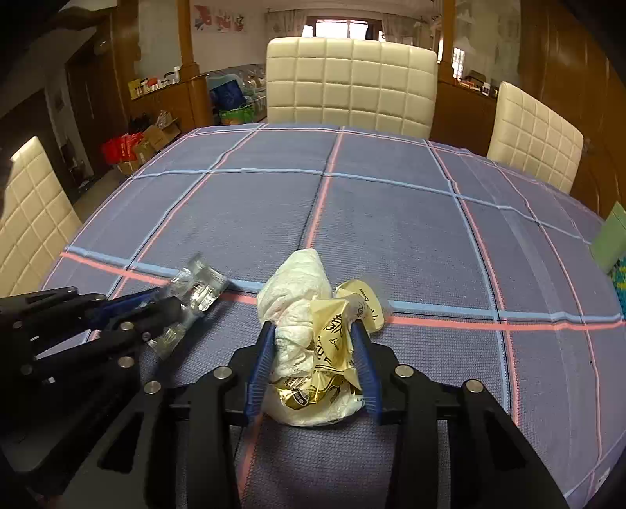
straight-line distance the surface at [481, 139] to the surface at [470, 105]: 0.282 meters.
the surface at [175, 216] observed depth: 0.209 meters.
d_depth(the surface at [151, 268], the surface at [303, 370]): 0.069 meters.
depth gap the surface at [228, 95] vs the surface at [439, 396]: 1.860 meters.
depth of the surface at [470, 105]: 1.129 meters.
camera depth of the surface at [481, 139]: 1.277 meters.
